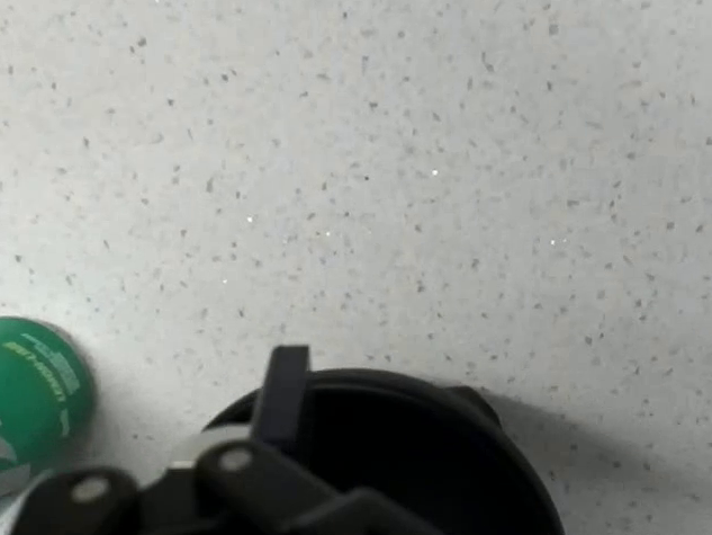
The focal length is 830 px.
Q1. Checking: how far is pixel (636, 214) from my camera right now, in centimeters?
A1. 26.3 centimeters

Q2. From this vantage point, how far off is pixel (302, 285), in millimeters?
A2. 293 millimeters

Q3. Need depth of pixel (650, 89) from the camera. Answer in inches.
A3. 10.0 inches

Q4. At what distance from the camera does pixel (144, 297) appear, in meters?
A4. 0.307 meters

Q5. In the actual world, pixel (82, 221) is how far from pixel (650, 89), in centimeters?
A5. 20.2 centimeters

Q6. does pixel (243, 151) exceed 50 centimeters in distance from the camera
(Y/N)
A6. N

